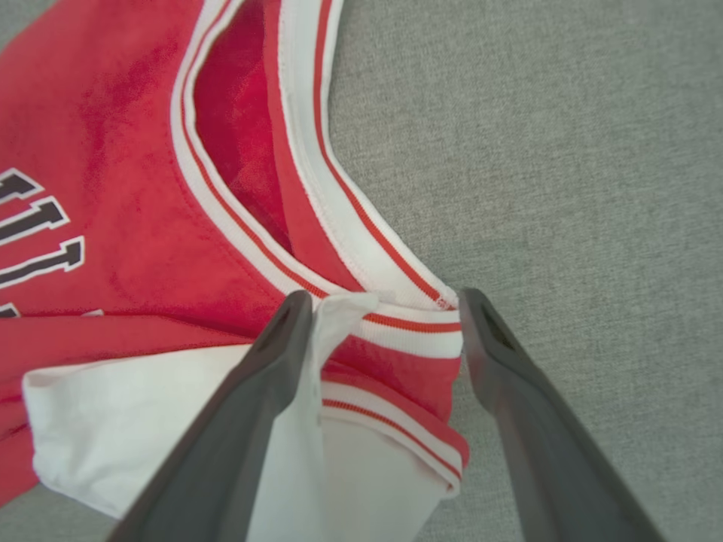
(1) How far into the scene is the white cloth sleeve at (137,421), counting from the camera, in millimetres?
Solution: 130 millimetres.
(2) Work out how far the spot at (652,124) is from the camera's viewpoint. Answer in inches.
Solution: 5.4 inches.
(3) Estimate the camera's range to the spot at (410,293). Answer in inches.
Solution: 5.5 inches.
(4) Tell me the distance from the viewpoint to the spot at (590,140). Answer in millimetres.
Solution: 140 millimetres.
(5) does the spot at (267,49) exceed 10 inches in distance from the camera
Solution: No.
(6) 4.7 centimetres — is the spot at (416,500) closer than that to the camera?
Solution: No.
